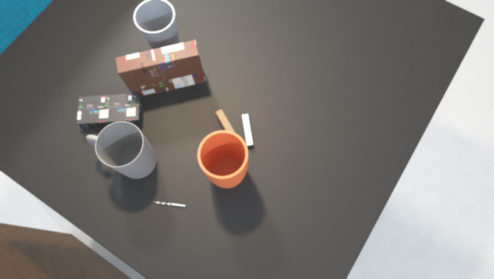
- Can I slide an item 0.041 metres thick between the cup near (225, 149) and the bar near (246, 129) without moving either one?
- no
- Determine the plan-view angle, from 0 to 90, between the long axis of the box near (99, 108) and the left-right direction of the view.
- about 4°
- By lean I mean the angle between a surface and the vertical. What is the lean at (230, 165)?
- about 90°
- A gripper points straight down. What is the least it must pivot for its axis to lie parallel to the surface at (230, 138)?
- about 1°
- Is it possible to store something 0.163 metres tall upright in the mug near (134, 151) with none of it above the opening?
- no
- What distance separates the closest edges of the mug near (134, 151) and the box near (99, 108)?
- about 0.035 metres
